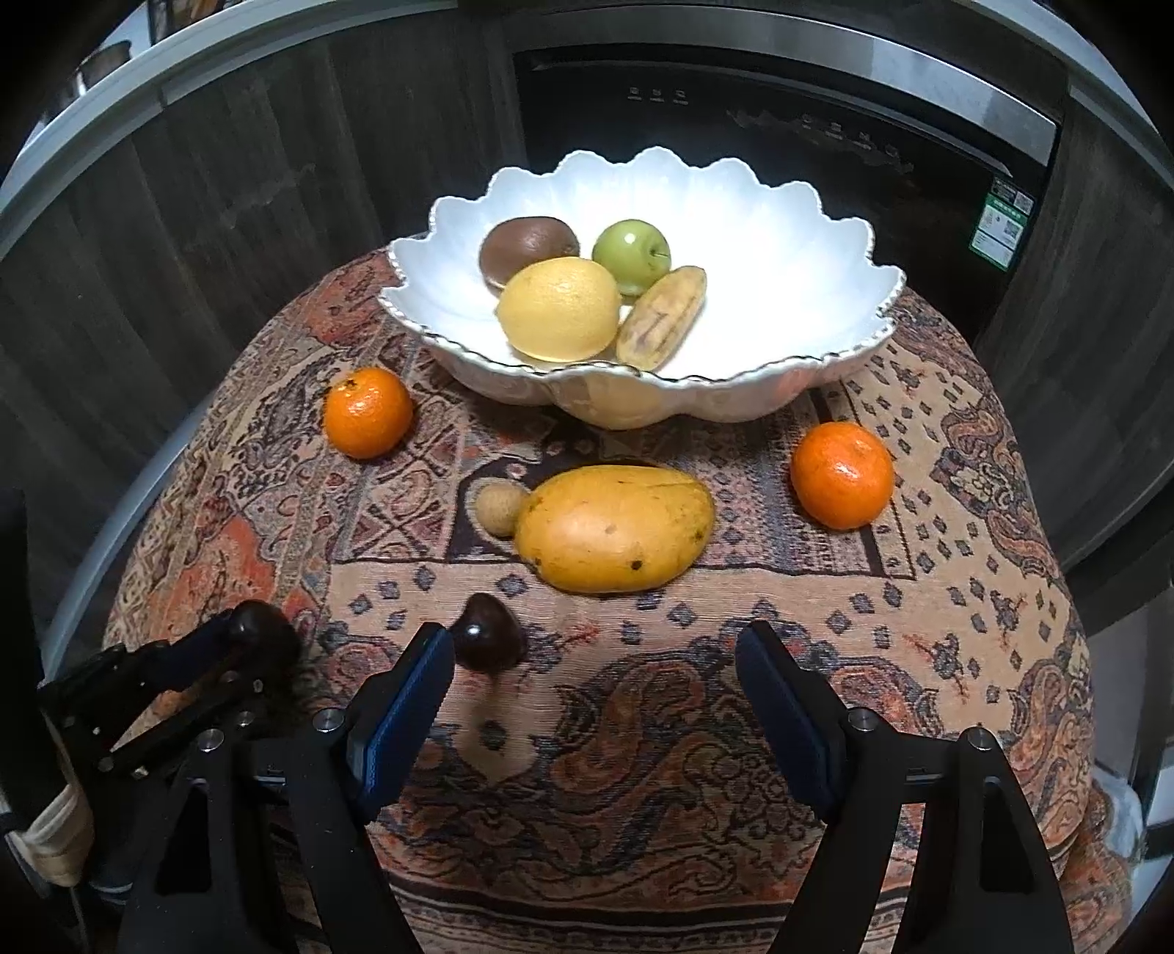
Q: What would you say the width of the yellow mango is?
A: About 4.6 cm
Q: Who is nearer to the camera, the scalloped bowl or the lemon?
A: The lemon
Q: Can you tell how far the yellow mango is from the camera?
A: About 15.1 cm
Q: Quick question, how long is the yellow mango?
A: About 7.1 cm
Q: I'd like the distance from the camera to the kiwi near (515, 243).
A: About 23.3 cm
